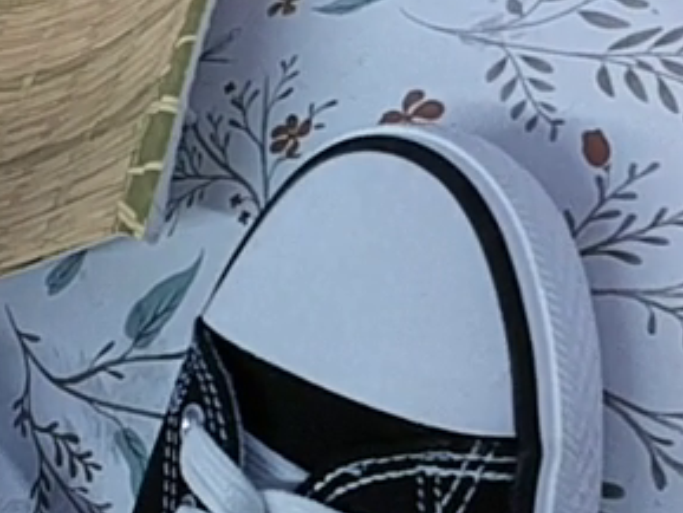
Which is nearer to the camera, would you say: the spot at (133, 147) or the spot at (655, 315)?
the spot at (655, 315)
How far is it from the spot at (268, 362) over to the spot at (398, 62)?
approx. 10 centimeters
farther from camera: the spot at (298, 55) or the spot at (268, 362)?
the spot at (298, 55)
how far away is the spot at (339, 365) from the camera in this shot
approx. 14 centimeters
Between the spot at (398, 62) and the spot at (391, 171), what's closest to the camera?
the spot at (391, 171)
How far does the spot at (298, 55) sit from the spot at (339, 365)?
approx. 12 centimeters
